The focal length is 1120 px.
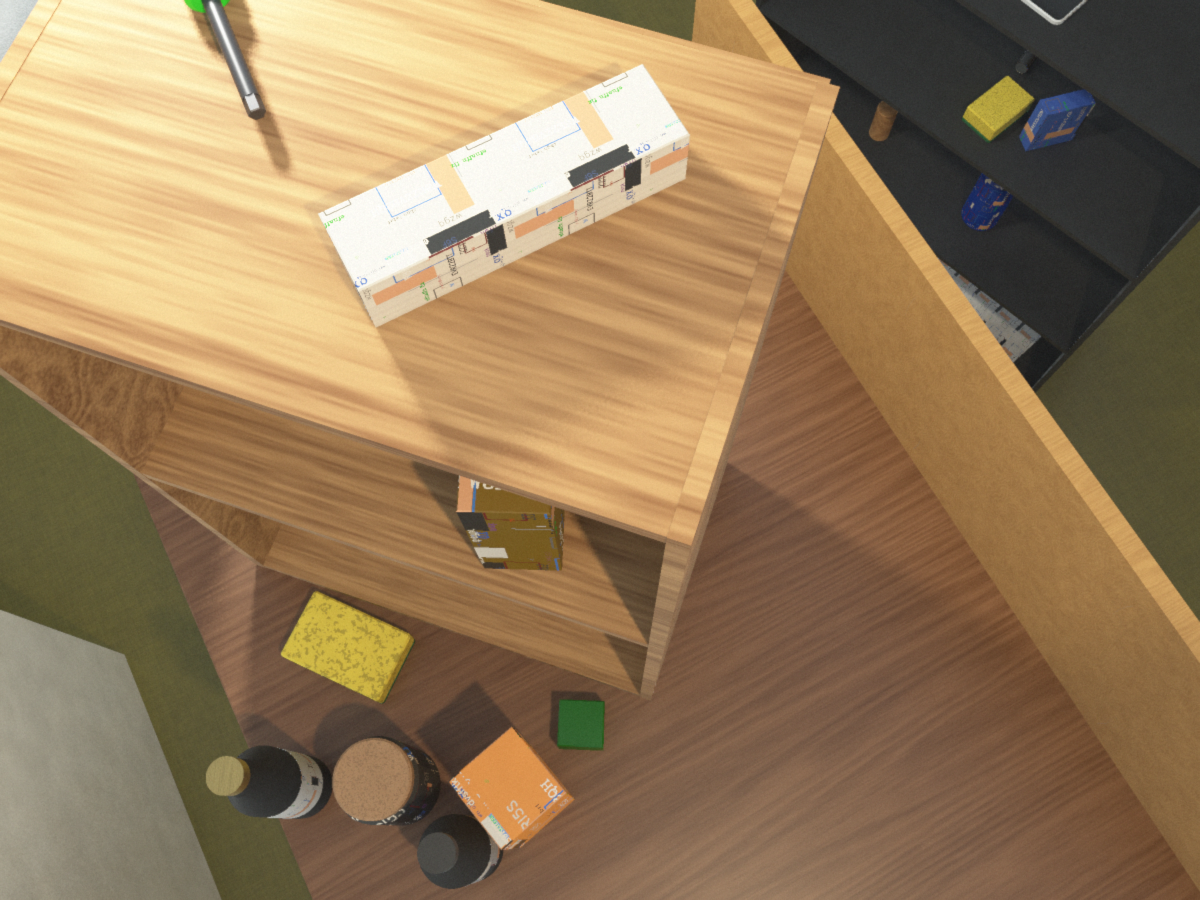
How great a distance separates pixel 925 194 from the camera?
1.96 m

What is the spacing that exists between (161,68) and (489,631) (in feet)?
2.21

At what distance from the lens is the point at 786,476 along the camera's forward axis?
3.932 ft

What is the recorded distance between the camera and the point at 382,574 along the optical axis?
1.16 metres

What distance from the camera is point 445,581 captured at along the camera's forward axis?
3.788 ft

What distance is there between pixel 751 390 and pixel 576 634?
1.086 ft

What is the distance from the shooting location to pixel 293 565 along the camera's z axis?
116.2cm

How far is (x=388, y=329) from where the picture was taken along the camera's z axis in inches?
21.78

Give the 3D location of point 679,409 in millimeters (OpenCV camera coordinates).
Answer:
(38, -19, 537)

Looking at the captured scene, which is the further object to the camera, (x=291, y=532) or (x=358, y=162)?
(x=291, y=532)

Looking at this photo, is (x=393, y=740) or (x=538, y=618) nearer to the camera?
(x=393, y=740)

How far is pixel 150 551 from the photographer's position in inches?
80.35

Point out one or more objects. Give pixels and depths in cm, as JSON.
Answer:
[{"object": "box", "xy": [508, 194], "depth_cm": 53.1}]

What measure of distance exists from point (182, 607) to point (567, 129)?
66.76 inches

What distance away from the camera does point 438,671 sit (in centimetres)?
113.7

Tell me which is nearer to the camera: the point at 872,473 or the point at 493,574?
the point at 493,574

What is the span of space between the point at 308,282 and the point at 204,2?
0.17 meters

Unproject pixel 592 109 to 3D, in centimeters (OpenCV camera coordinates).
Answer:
(-0.4, -16.6, 54.6)
